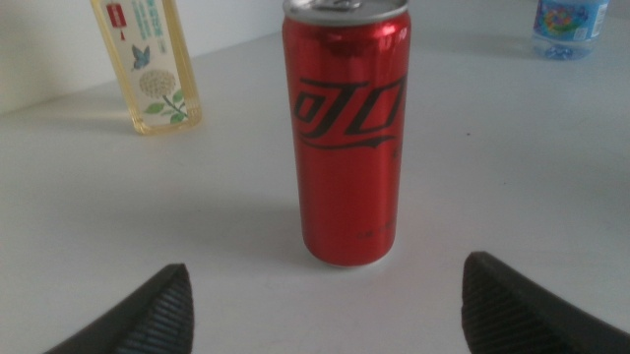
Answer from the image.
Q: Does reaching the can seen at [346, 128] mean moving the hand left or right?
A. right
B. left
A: A
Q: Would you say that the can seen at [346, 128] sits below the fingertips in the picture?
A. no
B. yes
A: A
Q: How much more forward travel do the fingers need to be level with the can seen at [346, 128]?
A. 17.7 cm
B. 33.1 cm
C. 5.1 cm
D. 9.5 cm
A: D
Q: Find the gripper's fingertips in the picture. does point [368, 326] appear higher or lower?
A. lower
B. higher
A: A
